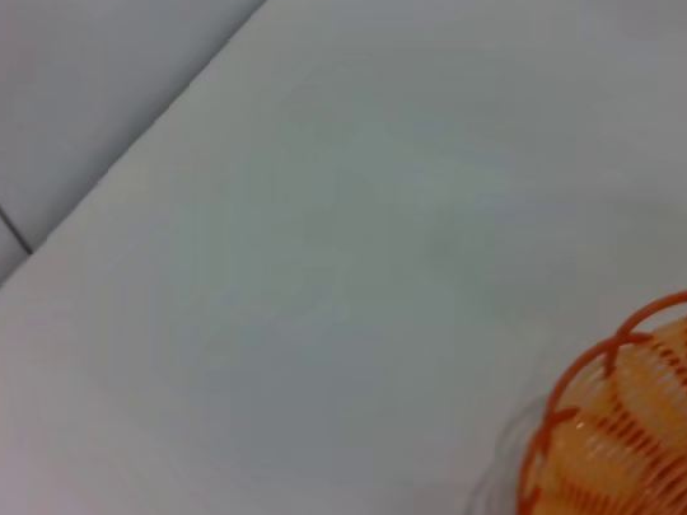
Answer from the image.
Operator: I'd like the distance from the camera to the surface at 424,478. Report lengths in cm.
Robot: 26.5 cm
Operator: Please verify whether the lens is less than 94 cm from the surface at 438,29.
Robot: Yes
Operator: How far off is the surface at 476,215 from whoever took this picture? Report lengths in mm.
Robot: 331 mm
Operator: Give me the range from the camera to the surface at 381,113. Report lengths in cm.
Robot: 37.6 cm
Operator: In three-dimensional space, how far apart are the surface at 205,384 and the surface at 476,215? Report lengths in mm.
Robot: 133 mm
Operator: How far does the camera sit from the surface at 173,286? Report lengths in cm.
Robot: 32.6 cm
